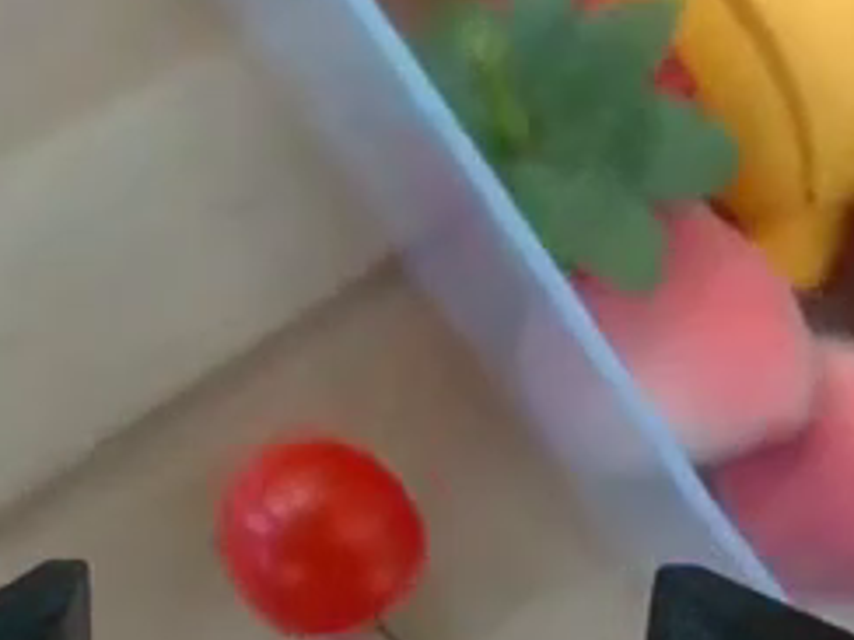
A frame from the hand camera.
**Question:** How wide is the small red round fruit seen at (320, 526), for grasping purposes? In centimetres, please.
**Answer:** 2.6 cm

